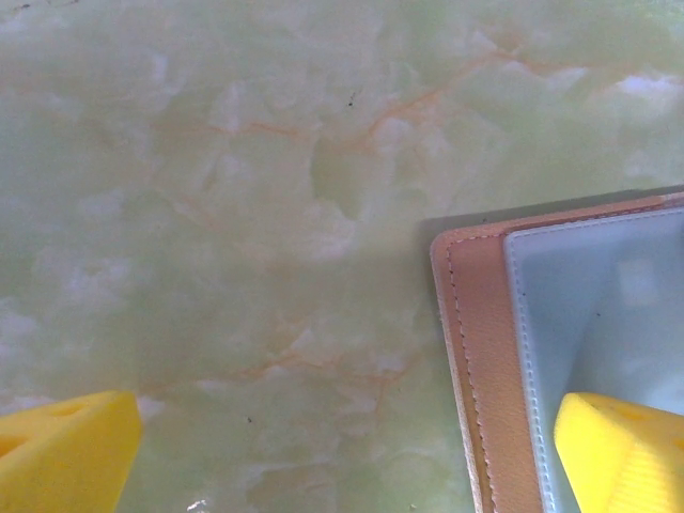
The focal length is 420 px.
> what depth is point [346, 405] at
Roughly 100 mm
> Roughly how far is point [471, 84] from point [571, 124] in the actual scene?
Roughly 28 mm
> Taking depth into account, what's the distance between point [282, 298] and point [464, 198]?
Roughly 51 mm
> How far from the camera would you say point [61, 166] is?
Roughly 100 mm
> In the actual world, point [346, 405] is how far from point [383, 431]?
Roughly 11 mm
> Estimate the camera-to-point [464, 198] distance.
Roughly 104 mm
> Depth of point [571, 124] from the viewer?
Roughly 107 mm
